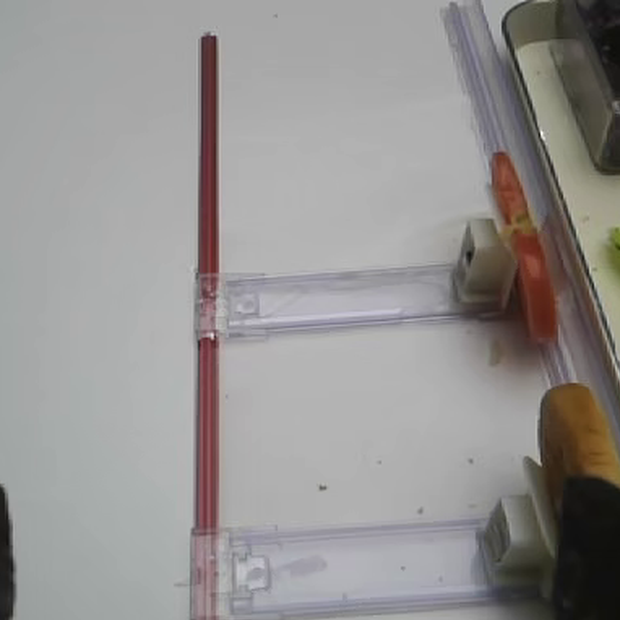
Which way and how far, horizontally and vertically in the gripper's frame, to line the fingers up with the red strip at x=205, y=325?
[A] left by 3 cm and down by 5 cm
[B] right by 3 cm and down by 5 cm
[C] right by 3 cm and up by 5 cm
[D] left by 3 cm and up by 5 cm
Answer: A
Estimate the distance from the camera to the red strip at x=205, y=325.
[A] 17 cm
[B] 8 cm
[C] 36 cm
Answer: C
